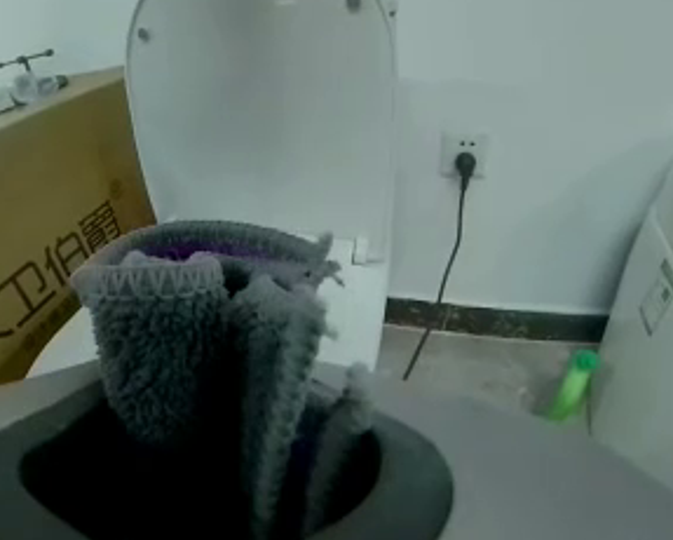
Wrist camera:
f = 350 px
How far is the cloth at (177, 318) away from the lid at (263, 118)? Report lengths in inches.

around 15.4 in

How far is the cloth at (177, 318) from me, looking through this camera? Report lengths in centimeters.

around 6.5 cm

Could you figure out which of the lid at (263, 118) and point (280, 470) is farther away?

the lid at (263, 118)

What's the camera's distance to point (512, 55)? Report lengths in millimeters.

around 519 mm

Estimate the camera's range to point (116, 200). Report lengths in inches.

around 21.0 in

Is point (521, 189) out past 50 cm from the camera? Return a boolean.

true

